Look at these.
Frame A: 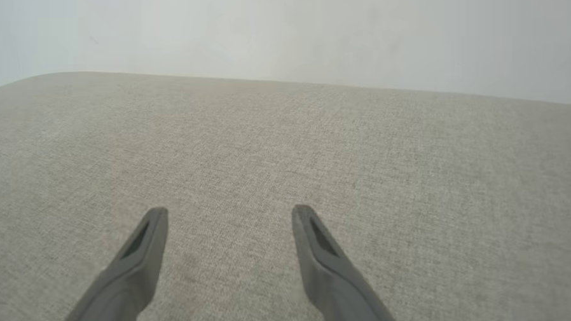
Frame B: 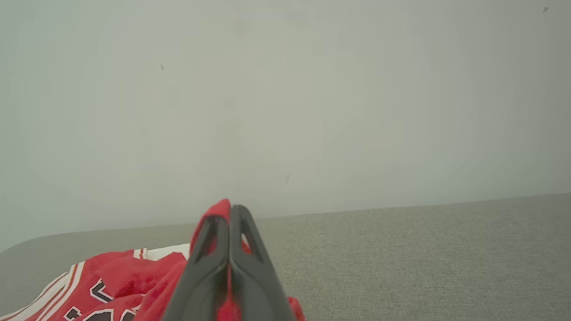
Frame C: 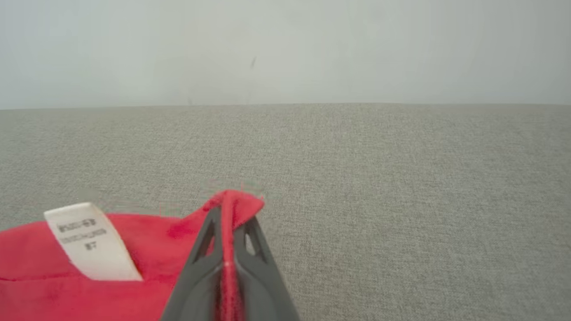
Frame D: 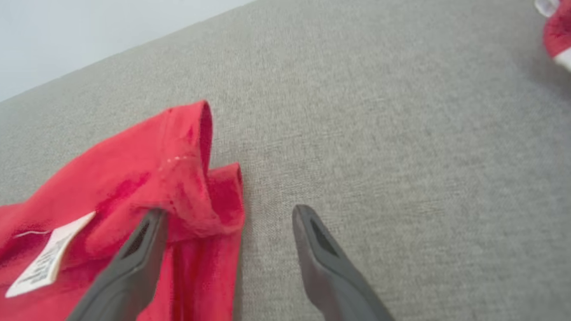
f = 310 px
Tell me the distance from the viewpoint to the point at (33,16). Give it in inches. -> About 19.6 inches
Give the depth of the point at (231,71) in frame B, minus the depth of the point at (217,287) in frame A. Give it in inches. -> 18.5 inches
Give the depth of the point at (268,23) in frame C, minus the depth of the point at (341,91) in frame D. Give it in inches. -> 12.0 inches
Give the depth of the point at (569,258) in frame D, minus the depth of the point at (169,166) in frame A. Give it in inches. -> -2.9 inches
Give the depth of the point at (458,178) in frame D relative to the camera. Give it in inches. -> About 5.1 inches
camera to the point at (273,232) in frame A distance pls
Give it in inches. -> About 5.3 inches
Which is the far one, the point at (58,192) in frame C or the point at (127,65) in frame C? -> The point at (127,65) in frame C
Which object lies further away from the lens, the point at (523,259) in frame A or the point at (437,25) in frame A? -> The point at (437,25) in frame A
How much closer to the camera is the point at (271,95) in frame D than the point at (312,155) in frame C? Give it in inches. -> 3.1 inches
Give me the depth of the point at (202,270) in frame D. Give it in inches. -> About 4.6 inches
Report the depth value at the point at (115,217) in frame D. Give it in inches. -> About 4.2 inches
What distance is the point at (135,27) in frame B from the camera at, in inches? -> About 22.9 inches
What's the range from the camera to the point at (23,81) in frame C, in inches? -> About 22.4 inches
